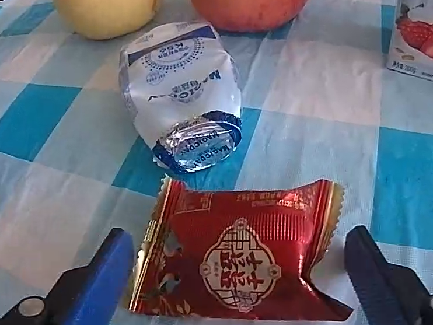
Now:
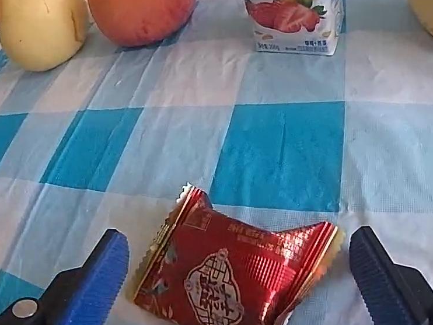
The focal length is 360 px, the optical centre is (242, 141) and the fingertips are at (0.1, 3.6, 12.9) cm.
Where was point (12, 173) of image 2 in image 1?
[64, 165]
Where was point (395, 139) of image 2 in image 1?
out of view
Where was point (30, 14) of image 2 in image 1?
out of view
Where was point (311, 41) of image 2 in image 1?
out of view
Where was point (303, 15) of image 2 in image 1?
out of view
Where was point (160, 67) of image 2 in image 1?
[274, 64]
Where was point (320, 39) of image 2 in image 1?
out of view
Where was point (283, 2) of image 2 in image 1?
out of view
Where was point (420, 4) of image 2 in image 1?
out of view
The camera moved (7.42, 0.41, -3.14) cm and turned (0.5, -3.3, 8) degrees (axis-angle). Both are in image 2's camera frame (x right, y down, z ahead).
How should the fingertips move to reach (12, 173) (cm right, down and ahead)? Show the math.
In image 1: (64, 165)
Lens distortion: too large to triangulate
Depth ≈ 20.1 cm
Right of the camera ≈ -15.1 cm
Down from the camera ≈ 2.1 cm
From the fingertips = (right, down, depth) - fingertips = (-15.1, 2.1, 20.1) - (0.1, 3.6, 12.9) = (-15.2, -1.5, 7.2) cm
Would the fingertips close on that exact spot? no
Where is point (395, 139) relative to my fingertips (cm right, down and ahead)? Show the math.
In image 1: out of view, so can't triangulate
Depth ≈ 14.5 cm
Right of the camera ≈ 6.6 cm
Down from the camera ≈ -0.1 cm
From the fingertips = (right, down, depth) - fingertips = (6.6, -0.1, 14.5) - (0.1, 3.6, 12.9) = (6.5, -3.7, 1.6) cm
Would the fingertips close on that exact spot? no
